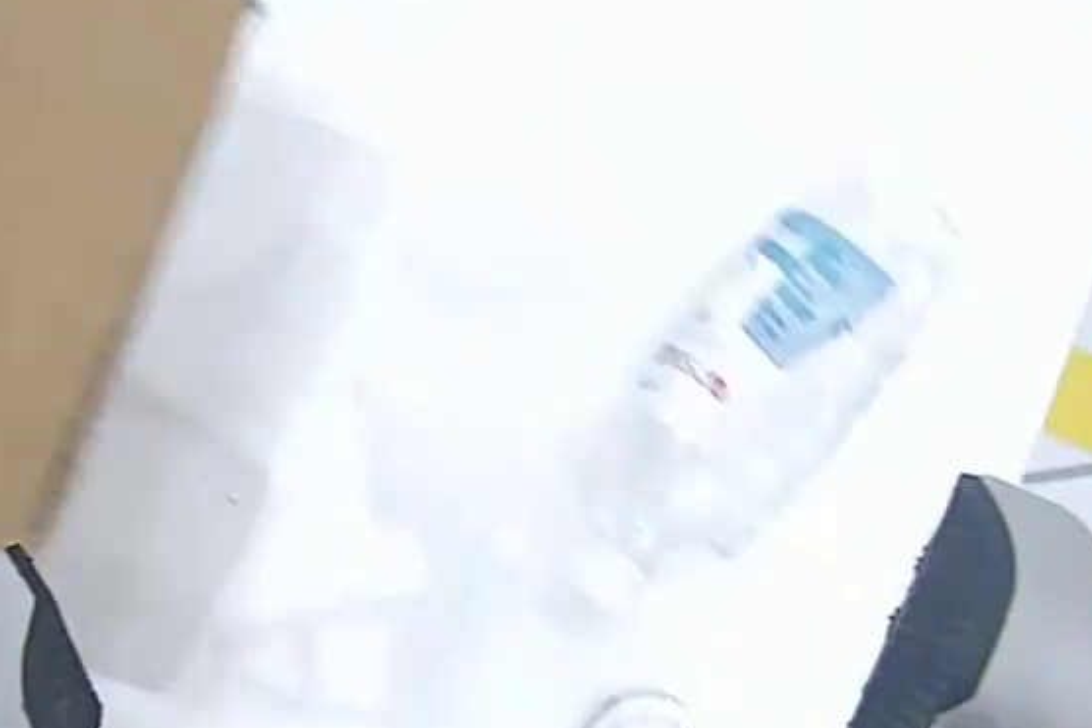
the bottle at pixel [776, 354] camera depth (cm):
32.0
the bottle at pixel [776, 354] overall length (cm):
18.7
